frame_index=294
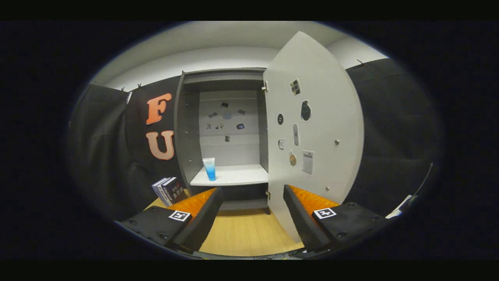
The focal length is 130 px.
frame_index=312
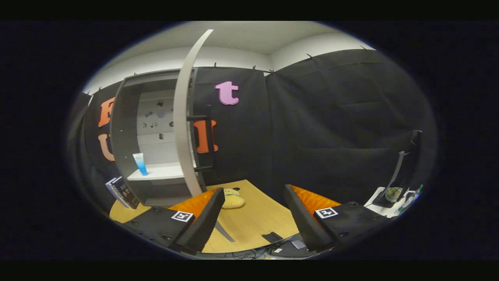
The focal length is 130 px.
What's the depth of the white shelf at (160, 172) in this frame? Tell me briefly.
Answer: 508 mm from the camera.
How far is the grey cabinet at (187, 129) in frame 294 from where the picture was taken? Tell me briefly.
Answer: Roughly 533 mm from the viewpoint.
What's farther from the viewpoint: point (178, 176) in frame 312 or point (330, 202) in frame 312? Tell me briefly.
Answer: Point (178, 176) in frame 312, by depth.
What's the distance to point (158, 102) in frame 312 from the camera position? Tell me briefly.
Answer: That's 614 mm.
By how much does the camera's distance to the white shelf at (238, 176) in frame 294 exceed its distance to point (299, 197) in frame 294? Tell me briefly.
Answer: The gap is 505 mm.
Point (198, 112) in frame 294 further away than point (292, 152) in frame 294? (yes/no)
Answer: Yes
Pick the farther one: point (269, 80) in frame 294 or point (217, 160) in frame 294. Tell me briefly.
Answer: The more distant is point (217, 160) in frame 294.
